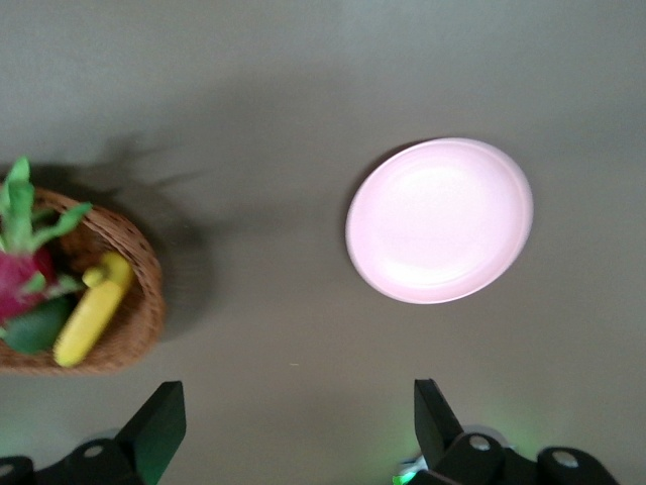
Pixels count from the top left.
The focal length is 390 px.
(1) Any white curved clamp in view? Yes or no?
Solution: no
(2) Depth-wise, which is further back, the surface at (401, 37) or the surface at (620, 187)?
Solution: surface at (620, 187)
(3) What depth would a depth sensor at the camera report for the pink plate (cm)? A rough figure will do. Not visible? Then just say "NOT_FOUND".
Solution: 44
